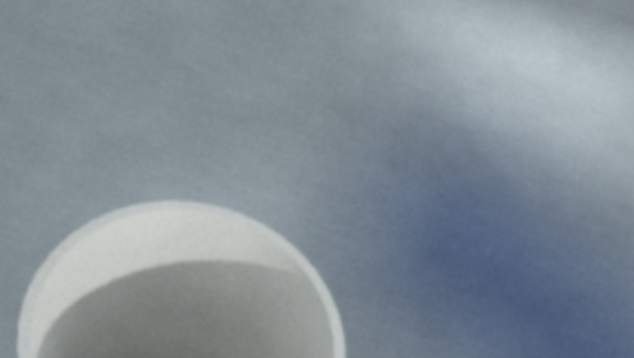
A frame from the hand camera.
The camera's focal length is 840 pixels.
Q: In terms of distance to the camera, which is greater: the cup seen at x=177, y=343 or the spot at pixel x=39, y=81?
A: the spot at pixel x=39, y=81
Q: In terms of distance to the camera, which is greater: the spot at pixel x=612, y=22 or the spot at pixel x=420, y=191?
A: the spot at pixel x=612, y=22
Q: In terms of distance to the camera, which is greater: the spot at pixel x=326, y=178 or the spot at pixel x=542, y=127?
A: the spot at pixel x=542, y=127
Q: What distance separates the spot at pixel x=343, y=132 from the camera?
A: about 431 mm
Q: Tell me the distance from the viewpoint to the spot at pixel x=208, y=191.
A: about 381 mm
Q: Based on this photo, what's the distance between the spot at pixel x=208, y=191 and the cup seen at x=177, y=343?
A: about 108 mm
